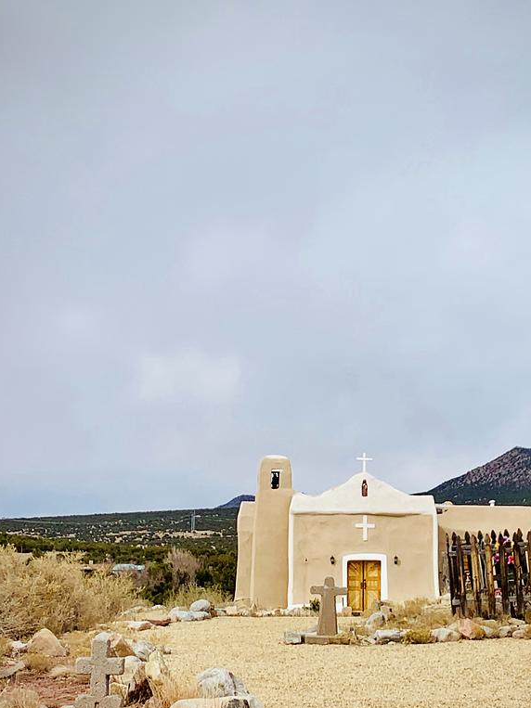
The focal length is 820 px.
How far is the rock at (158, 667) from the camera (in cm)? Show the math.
Endpoints: (156, 651), (156, 684)
Real span ≈ 37.9 cm
Span in the image = 684 - 651 = 33 px
Depth = focal length * real span / span in the image = 820 * 37.9 / 33 = 941.8 cm
